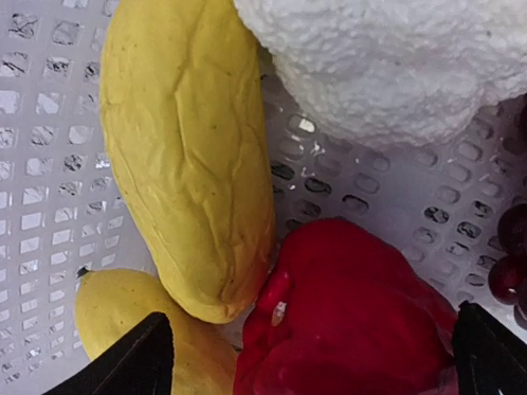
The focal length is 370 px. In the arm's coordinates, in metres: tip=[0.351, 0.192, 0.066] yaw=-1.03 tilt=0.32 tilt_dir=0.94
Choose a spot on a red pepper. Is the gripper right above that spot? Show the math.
Red pepper: at (345, 329)
Going straight down, the gripper lands at: (311, 334)
Error right in the image ≈ 0.009 m
Error up in the image ≈ 0.007 m
Image right, in the arm's axes = (cos(yaw), sin(yaw)) = (cos(-1.03), sin(-1.03)) = (0.515, -0.857)
Image up, in the arm's axes = (-sin(yaw), cos(yaw)) = (0.857, 0.515)
Move = error right × image right + error up × image up = 0.009 × (0.515, -0.857) + 0.007 × (0.857, 0.515) = (0.011, -0.004) m
New position = tip + move = (0.351, 0.192) + (0.011, -0.004) = (0.362, 0.188) m
Distance to move = √(0.011² + (-0.004)²) = 0.012 m
Lined up (within 0.02 m)? 0.012 < 0.02, so yes
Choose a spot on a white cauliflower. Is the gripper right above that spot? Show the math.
White cauliflower: at (404, 14)
Going straight down, the gripper lands at: (311, 334)
Error right in the image ≈ 0.020 m
Error up in the image ≈ 0.080 m
Image right, in the arm's axes = (cos(yaw), sin(yaw)) = (cos(-1.03), sin(-1.03)) = (0.515, -0.857)
Image up, in the arm's axes = (-sin(yaw), cos(yaw)) = (0.857, 0.515)
Move = error right × image right + error up × image up = 0.020 × (0.515, -0.857) + 0.080 × (0.857, 0.515) = (0.079, 0.024) m
New position = tip + move = (0.351, 0.192) + (0.079, 0.024) = (0.430, 0.216) m
Distance to move = √(0.079² + 0.024²) = 0.083 m
Lined up (within 0.02 m)? 0.083 ≥ 0.02, so no
